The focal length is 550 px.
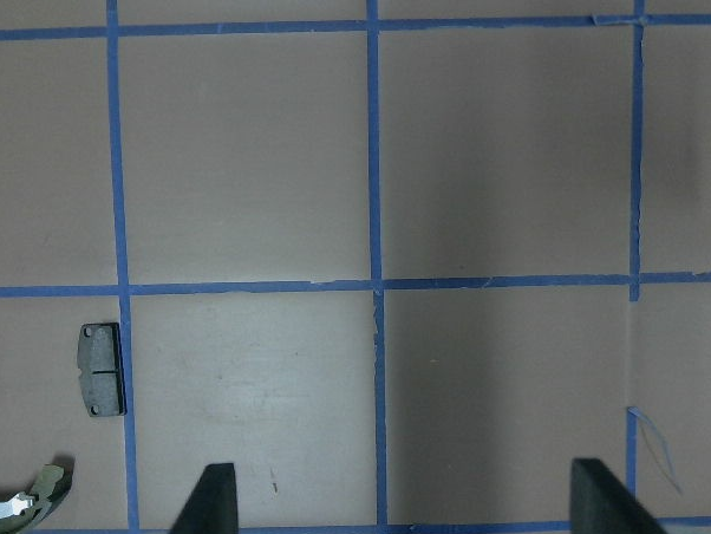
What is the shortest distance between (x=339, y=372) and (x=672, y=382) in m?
0.32

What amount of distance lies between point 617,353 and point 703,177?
182 millimetres

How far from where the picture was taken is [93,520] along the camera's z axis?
1.726 ft

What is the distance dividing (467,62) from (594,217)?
0.19m

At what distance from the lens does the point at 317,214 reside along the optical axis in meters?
0.51

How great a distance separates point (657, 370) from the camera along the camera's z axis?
1.698 ft

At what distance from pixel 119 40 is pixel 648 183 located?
0.51m

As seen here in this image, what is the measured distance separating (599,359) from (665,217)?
0.480 ft

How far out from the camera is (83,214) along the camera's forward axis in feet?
1.69

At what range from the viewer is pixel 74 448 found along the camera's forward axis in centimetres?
52.3

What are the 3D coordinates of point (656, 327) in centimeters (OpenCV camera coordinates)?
(28.4, 5.8, 51.6)

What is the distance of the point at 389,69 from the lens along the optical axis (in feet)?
1.66

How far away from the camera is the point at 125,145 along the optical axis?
0.51 meters

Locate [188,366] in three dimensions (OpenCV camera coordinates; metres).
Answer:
(-0.159, 0.095, 0.520)

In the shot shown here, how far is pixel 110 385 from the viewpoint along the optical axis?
510 mm

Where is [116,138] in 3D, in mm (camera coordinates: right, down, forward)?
(-222, -119, 511)

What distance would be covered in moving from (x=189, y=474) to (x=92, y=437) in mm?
99

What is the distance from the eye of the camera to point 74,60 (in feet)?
1.67
